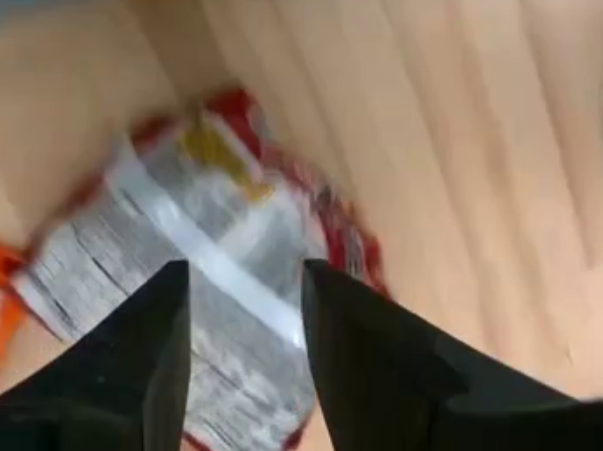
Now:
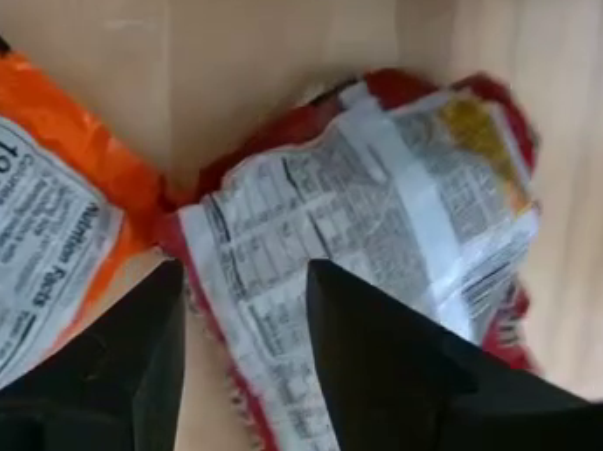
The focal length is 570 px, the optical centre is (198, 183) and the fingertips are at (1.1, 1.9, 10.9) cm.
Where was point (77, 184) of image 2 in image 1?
out of view
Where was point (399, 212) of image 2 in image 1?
[157, 234]
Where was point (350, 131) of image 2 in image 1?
[113, 185]
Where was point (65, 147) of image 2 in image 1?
out of view
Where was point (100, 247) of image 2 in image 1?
out of view
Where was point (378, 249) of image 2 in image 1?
[154, 262]
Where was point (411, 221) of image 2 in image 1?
[169, 238]
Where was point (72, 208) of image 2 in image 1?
out of view
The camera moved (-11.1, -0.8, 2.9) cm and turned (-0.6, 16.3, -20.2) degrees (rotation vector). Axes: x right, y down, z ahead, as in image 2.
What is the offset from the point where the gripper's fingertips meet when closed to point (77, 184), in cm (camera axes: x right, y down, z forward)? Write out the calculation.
In image 1: out of view, so can't triangulate
Depth ≈ 12.7 cm
Right of the camera = (x - centre x) · depth / focal length = (77 - 198) · 12.7 / 570 = -2.7 cm
Down from the camera = (y - centre y) · depth / focal length = (184 - 183) · 12.7 / 570 = 0.0 cm
Offset = (right, down, depth) - fingertips = (-2.7, 0.0, 12.7) - (1.1, 1.9, 10.9) = (-3.8, -1.9, 1.8) cm
Between the fingers? no
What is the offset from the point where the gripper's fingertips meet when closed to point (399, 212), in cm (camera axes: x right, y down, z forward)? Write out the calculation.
In image 1: (157, 234)
Lens distortion: small
With the camera's turn undone = (157, 234) rotated by (0.6, -16.3, 20.2) degrees = (-26, 183)
Shift in x = -26 - 399 = -425 px
Pixels from centre = -26 - 198 = -224 px
Depth = (focal length · move right - pixels from centre · move ahead) / shift = (570 · (-11.1) - (-224) · 2.9) / (-425) = (-6327 - (-649.6)) / (-425) = -5677.4 / (-425) = 13.4 cm
Right of the camera = (x - centre x) · depth / focal length = (399 - 198) · 13.4 / 570 = 4.7 cm
Down from the camera = (y - centre y) · depth / focal length = (212 - 183) · 13.4 / 570 = 0.7 cm
Offset = (right, down, depth) - fingertips = (4.7, 0.7, 13.4) - (1.1, 1.9, 10.9) = (3.6, -1.2, 2.5) cm
Between the fingers? no
